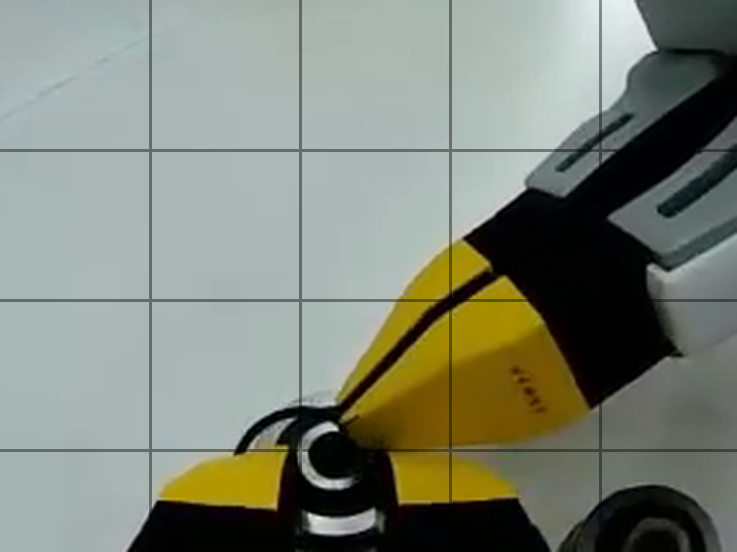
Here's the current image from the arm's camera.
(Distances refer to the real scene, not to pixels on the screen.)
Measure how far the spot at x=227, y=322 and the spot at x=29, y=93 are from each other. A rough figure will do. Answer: 28 centimeters
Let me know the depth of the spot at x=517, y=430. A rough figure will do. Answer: 10 centimeters
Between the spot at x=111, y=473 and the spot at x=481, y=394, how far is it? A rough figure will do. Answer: 11 centimeters
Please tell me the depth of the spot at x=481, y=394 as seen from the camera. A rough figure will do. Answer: 10 centimeters
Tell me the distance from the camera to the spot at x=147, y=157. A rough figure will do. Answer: 26 centimeters
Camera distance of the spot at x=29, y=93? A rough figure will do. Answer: 32 centimeters
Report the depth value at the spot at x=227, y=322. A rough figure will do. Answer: 19 centimeters
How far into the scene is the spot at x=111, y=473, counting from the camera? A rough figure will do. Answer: 14 centimeters
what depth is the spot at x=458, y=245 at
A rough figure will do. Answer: 13 centimeters
